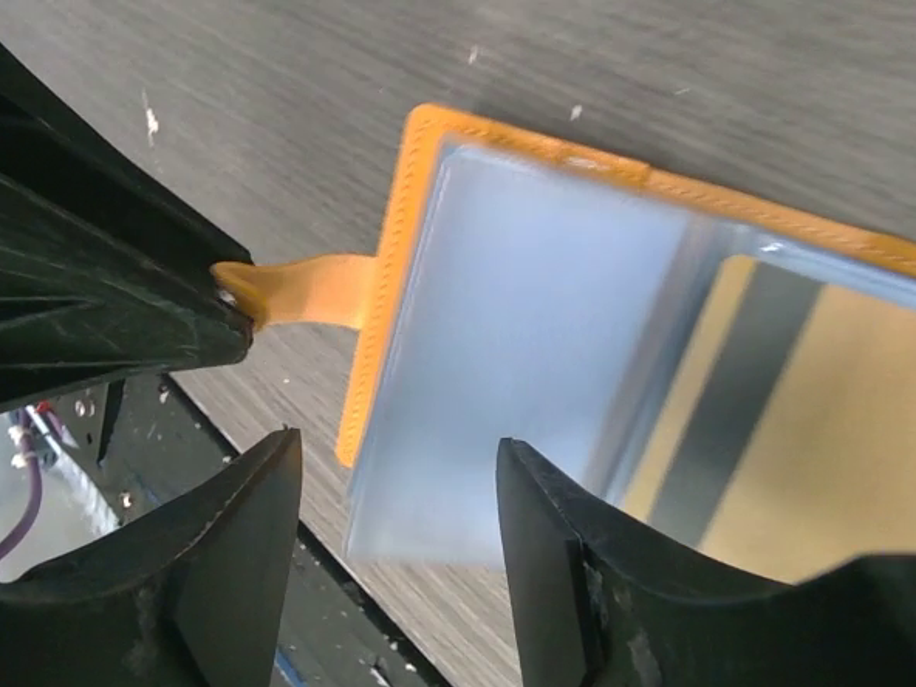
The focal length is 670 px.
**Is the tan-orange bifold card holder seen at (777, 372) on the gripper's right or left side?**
right

